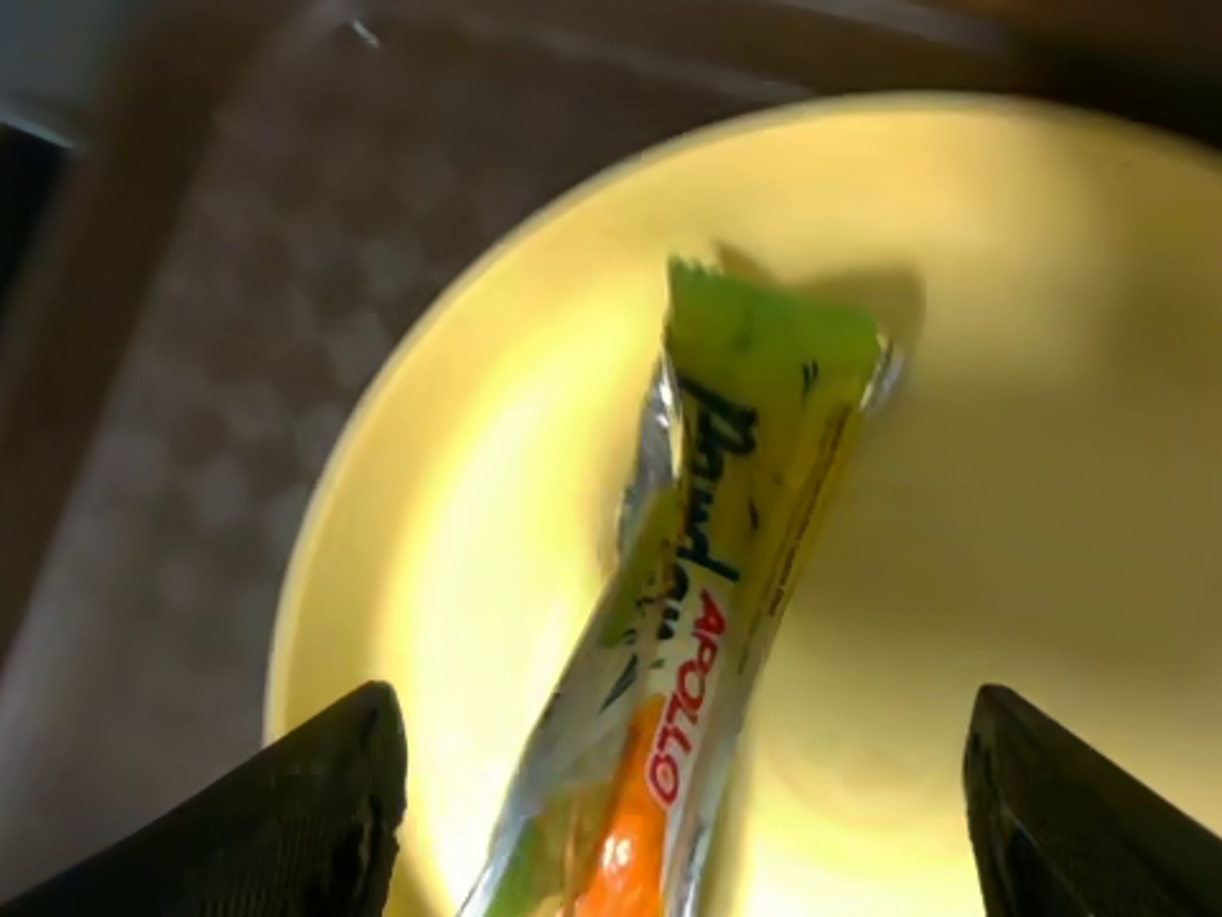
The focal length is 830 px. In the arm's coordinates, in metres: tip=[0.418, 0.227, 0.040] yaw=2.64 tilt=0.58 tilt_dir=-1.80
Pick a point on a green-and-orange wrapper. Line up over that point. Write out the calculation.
Green-and-orange wrapper: pixel (721, 561)
Going straight down, the gripper lands at: (701, 722)
Offset right in the picture ≈ 0.003 m
Offset up in the picture ≈ 0.022 m
Picture right, in the arm's axes = (cos(yaw), sin(yaw)) = (cos(2.64), sin(2.64)) = (-0.877, 0.481)
Picture up, in the arm's axes = (-sin(yaw), cos(yaw)) = (-0.481, -0.877)
Move = offset right · picture right + offset up · picture up = 0.003 · (-0.877, 0.481) + 0.022 · (-0.481, -0.877) = (-0.013, -0.018) m
Goal = tip + move = (0.418, 0.227) + (-0.013, -0.018) = (0.405, 0.209) m
Length of the move = √((-0.013)² + (-0.018)²) = 0.022 m
Lined up before the move (within 0.02 m)? 0.022 ≥ 0.02, so no
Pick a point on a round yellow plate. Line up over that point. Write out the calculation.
Round yellow plate: pixel (1141, 459)
Going straight down, the gripper lands at: (701, 722)
Offset right in the picture ≈ 0.067 m
Offset up in the picture ≈ 0.038 m
Picture right, in the arm's axes = (cos(yaw), sin(yaw)) = (cos(2.64), sin(2.64)) = (-0.877, 0.481)
Picture up, in the arm's axes = (-sin(yaw), cos(yaw)) = (-0.481, -0.877)
Move = offset right · picture right + offset up · picture up = 0.067 · (-0.877, 0.481) + 0.038 · (-0.481, -0.877) = (-0.077, -0.001) m
Goal = tip + move = (0.418, 0.227) + (-0.077, -0.001) = (0.341, 0.226) m
Length of the move = √((-0.077)² + (-0.001)²) = 0.077 m
Lined up before the move (within 0.02 m)? 0.077 ≥ 0.02, so no
